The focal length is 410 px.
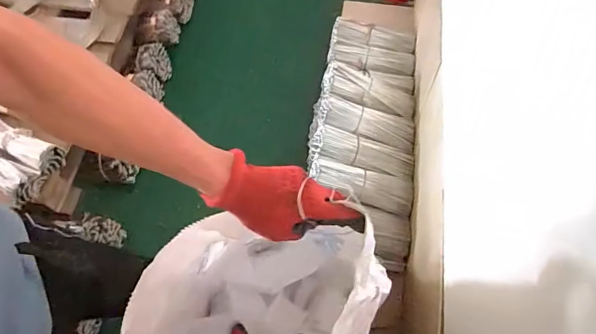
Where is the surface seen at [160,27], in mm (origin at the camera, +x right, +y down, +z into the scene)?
(-520, -529, 1549)

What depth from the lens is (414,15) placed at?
158.5 cm

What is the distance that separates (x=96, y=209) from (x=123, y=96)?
3.798 feet

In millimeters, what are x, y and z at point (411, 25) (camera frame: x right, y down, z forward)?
(438, -549, 1586)

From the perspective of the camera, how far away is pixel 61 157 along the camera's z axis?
1198mm

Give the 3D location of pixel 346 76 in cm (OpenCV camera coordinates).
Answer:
(16.1, -29.8, 135.2)

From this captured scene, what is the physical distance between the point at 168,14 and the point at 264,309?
1.275 m

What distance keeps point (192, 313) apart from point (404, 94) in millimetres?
1030

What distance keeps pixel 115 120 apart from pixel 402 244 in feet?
3.171

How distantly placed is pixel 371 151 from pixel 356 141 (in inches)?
2.18

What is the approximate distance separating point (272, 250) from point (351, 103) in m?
0.697

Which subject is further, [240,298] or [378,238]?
[378,238]

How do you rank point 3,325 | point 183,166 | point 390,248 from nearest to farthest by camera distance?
point 3,325 < point 183,166 < point 390,248

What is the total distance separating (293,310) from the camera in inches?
28.04

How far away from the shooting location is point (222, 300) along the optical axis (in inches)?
27.69

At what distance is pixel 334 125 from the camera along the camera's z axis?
50.76 inches

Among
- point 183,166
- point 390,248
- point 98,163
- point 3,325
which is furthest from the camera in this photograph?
point 98,163

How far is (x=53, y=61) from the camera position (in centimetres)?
32.5

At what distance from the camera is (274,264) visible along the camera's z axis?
0.748 meters

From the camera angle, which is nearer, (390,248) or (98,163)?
(390,248)

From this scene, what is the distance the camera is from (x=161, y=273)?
1.574 feet

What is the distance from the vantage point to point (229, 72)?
79.19 inches

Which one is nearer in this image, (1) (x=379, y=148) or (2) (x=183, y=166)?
(2) (x=183, y=166)
